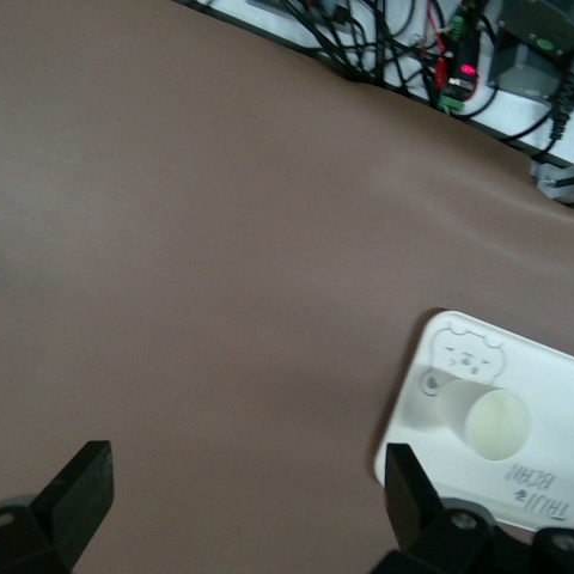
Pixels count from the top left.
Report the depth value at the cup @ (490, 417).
460 millimetres or so.

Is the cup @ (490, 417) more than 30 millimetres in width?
Yes.

